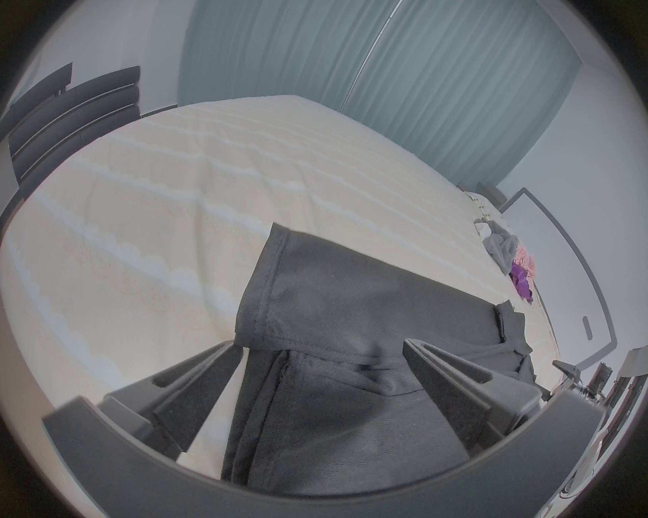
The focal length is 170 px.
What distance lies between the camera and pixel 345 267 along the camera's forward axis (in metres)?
0.15

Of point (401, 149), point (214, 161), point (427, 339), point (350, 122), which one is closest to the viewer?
point (427, 339)

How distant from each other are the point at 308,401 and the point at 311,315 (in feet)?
0.18

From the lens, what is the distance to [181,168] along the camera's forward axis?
0.521ft

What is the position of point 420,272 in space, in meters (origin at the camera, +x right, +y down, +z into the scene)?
(0.130, 0.018, 0.217)

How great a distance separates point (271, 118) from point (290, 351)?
1.724 ft

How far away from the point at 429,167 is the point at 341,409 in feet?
4.42

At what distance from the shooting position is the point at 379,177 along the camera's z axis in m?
0.37

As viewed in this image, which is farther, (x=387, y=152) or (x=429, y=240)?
(x=387, y=152)

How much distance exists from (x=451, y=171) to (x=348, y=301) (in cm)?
192.6

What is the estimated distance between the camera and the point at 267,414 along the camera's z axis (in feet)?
0.25

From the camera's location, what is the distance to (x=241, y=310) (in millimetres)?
109

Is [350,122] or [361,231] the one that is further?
[350,122]

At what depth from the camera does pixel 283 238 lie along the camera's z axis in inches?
5.81

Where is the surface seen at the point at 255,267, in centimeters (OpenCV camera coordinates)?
(-5.2, 0.6, 13.1)

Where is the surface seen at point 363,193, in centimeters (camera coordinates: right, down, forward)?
(6.9, -11.2, 28.2)

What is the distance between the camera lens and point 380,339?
12.6cm

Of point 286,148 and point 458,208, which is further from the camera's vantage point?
point 458,208

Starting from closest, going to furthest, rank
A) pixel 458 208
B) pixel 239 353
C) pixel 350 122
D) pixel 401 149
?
pixel 239 353 → pixel 458 208 → pixel 350 122 → pixel 401 149

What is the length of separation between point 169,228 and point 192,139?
201 mm

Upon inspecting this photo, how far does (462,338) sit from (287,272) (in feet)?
0.72

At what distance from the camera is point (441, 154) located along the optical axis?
4.104 ft

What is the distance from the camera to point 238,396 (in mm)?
80
